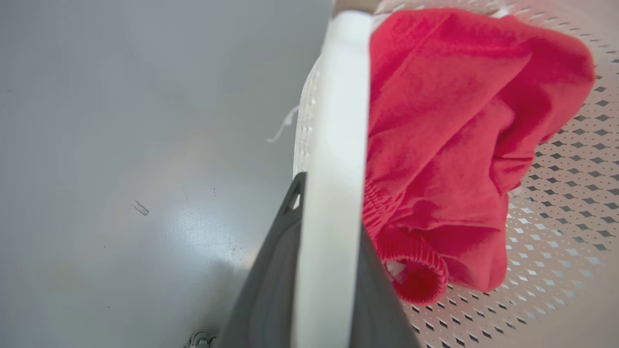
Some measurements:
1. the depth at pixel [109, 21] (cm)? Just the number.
24.6
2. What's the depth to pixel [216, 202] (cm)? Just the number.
31.6
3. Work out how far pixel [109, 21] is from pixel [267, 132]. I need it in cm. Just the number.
20.9
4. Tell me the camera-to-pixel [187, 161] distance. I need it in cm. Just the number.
29.1
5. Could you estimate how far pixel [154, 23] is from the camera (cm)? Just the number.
26.0
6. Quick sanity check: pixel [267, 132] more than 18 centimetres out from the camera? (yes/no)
Yes.
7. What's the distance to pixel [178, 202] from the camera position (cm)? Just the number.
30.0
